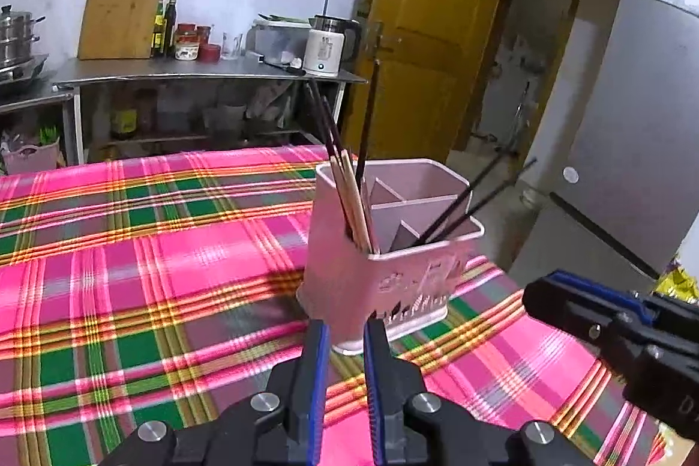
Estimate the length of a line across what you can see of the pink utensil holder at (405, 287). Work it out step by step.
Actual size ≈ 15.1 cm
Opposite edges: (308, 244), (463, 269)
Size in the image = sqrt((463 - 308)^2 + (269 - 244)^2) = 157 px
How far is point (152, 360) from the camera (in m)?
0.263
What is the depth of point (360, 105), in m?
1.607
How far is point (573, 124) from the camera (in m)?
2.459
